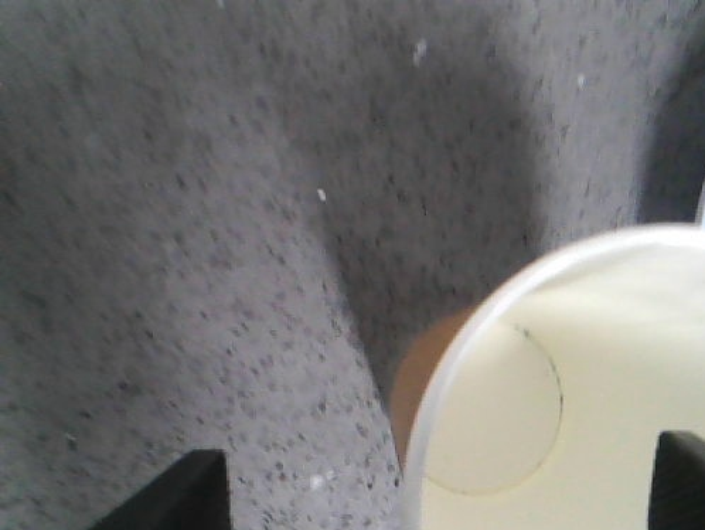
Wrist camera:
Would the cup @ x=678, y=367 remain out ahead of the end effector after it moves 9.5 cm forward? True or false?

false

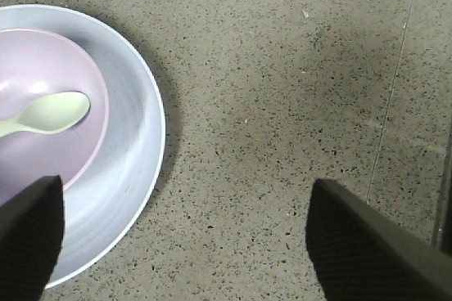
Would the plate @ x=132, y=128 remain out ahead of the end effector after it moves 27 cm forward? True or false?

false

